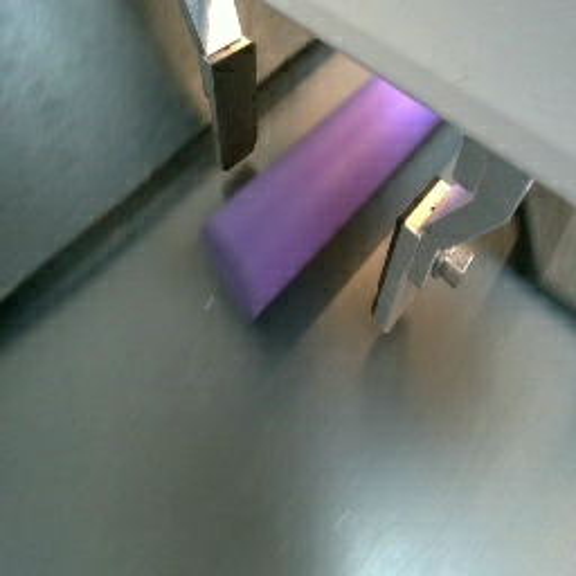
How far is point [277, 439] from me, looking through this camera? Looks like 11.9 cm.
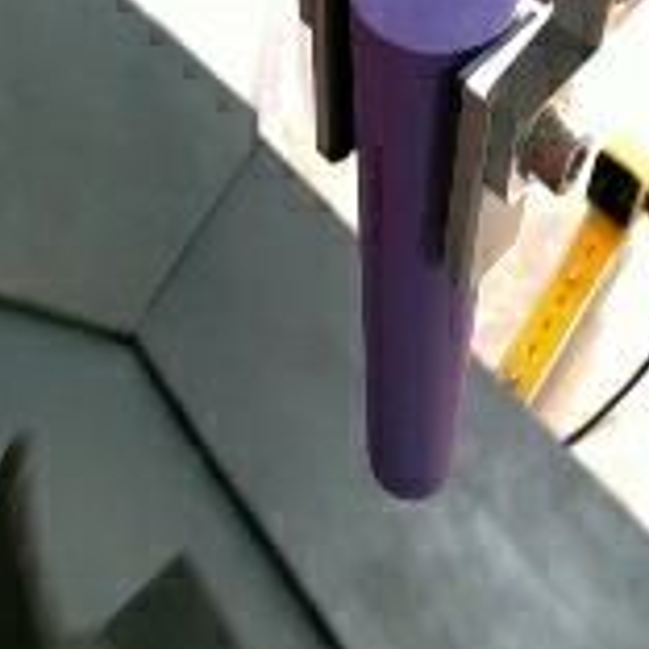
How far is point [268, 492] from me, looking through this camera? Looks like 43.2 cm.
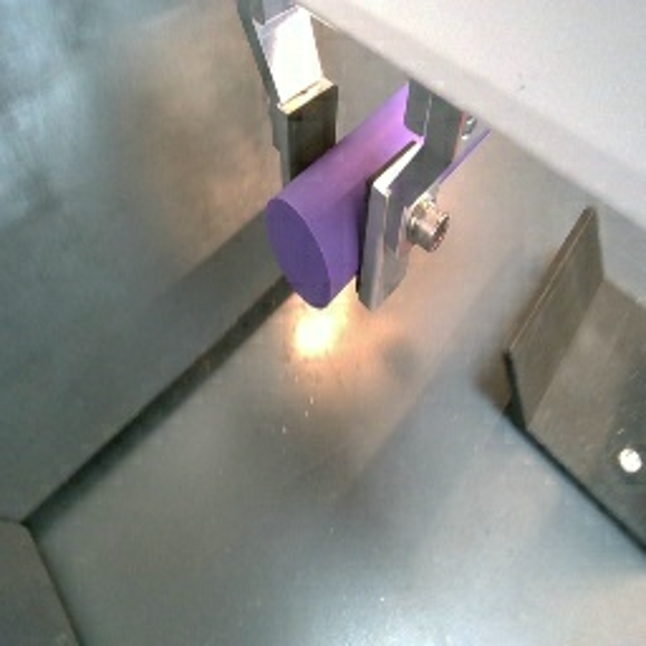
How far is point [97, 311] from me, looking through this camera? Looks like 18.9 cm.
